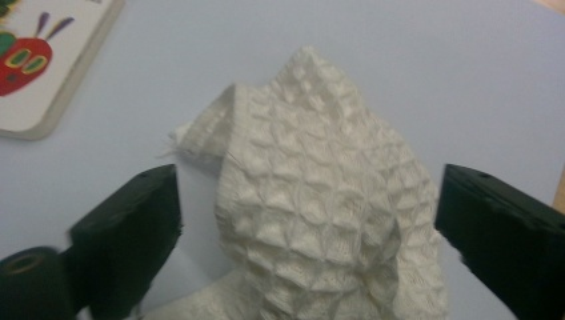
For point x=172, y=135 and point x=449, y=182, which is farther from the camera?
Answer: point x=172, y=135
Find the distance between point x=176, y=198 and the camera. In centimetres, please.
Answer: about 8.8 cm
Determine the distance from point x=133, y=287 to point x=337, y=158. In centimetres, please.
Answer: about 7.5 cm
